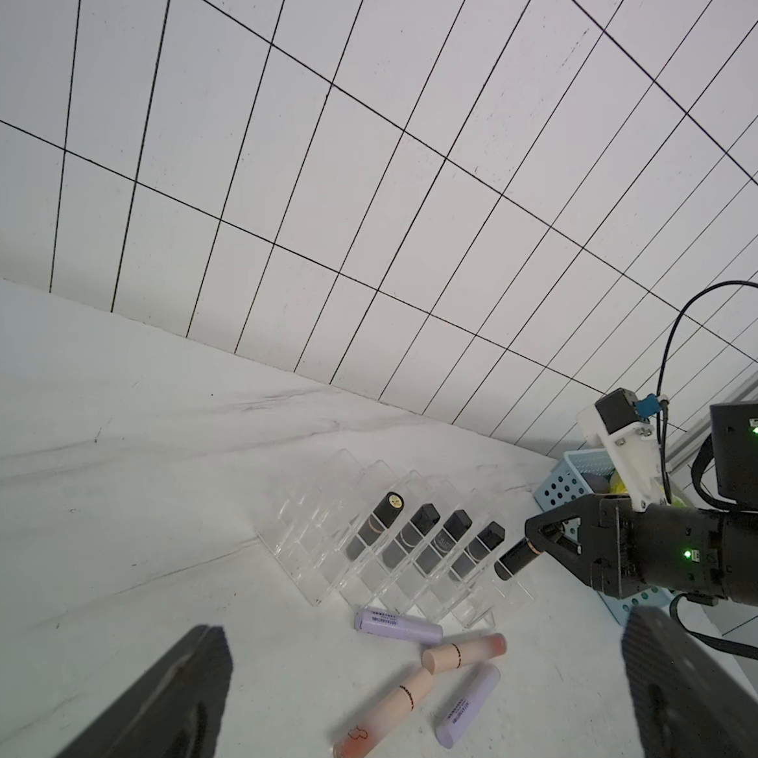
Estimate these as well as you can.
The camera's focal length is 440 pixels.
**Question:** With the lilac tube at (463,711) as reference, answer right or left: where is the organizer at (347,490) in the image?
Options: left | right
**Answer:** left

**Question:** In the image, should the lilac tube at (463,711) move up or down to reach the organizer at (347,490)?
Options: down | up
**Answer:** up

